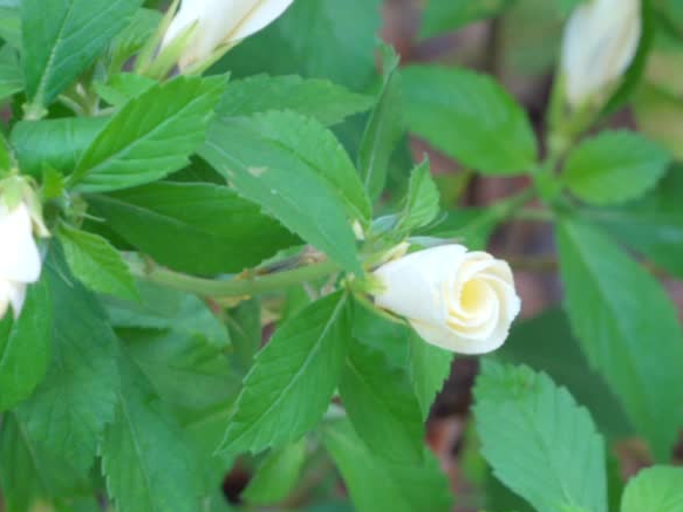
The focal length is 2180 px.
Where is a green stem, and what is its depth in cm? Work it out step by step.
Position in the image: (238, 281)
Endpoints: (138, 278), (339, 271)
Size in the image = sqrt((339 - 138)^2 + (278 - 271)^2) = 201 px
Actual size: about 3.7 cm
Depth = focal length * actual size / size in the image = 2180 * 3.7 / 201 = 40.1 cm
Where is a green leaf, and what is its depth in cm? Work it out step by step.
Position in the image: (628, 332)
Endpoints: (571, 220), (676, 439)
Size in the image = sqrt((676 - 571)^2 + (439 - 220)^2) = 243 px
Actual size: about 5.8 cm
Depth = focal length * actual size / size in the image = 2180 * 5.8 / 243 = 52.0 cm
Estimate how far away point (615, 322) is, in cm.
52.4
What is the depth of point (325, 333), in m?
0.388
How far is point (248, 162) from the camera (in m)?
0.371
